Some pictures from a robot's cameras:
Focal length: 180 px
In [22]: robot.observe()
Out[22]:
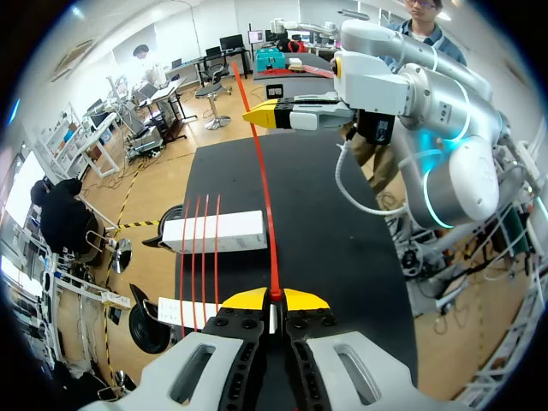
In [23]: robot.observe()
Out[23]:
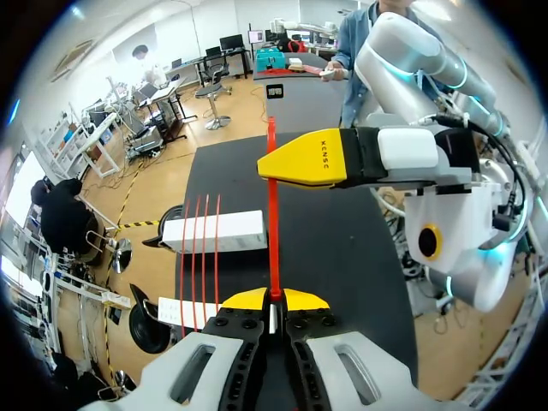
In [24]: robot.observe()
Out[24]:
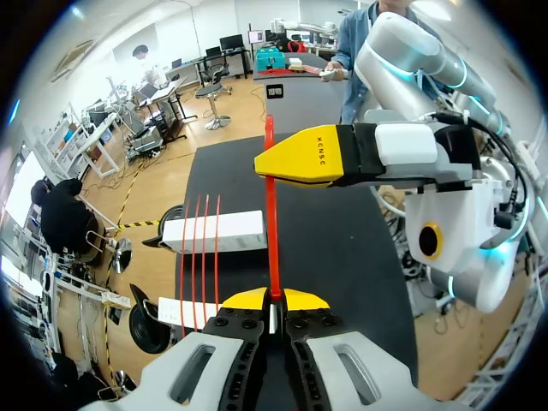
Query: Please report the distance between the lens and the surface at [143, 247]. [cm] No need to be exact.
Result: Around 135 cm
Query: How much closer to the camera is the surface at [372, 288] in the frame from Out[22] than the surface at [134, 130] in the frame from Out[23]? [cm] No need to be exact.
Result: 133 cm
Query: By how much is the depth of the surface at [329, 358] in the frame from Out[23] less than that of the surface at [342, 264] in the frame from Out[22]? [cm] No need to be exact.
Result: 43 cm
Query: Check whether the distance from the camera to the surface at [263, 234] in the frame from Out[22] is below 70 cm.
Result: Yep
